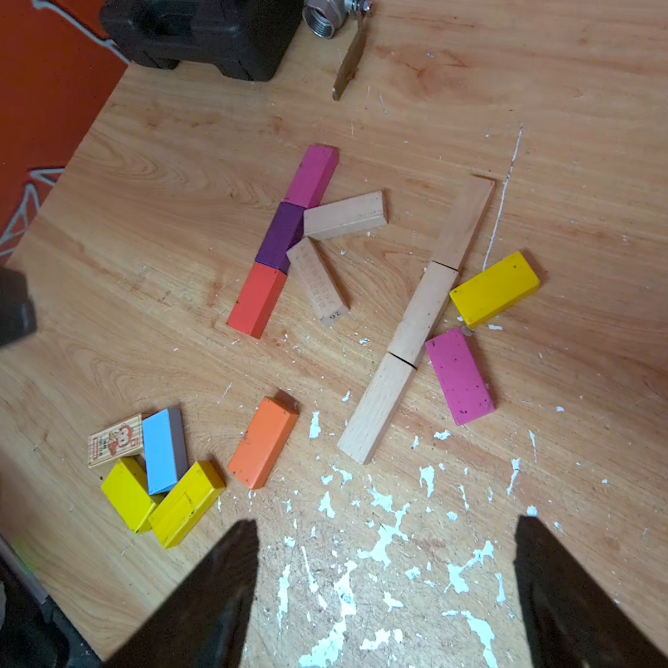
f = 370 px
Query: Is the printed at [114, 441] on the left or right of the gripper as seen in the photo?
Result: left
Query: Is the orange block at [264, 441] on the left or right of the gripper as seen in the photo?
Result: left
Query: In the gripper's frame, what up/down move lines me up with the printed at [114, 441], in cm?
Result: 14.9 down
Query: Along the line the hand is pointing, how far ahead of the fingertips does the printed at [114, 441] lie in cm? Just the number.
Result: 19.2
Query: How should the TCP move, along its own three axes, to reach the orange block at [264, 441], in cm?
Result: 10.0 to the left / 12.1 down / 16.3 forward
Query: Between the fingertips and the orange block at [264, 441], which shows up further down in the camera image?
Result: the fingertips
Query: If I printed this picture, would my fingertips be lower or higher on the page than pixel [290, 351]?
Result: lower
